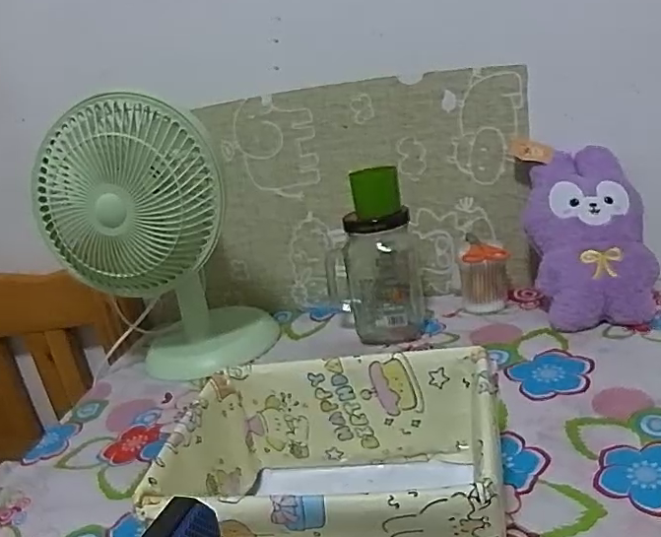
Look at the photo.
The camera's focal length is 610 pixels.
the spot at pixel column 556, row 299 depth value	61.5 cm
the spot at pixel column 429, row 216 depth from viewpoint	75.8 cm
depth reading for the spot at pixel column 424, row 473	41.3 cm
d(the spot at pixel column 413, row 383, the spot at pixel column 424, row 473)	6.8 cm
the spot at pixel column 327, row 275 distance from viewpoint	80.8 cm
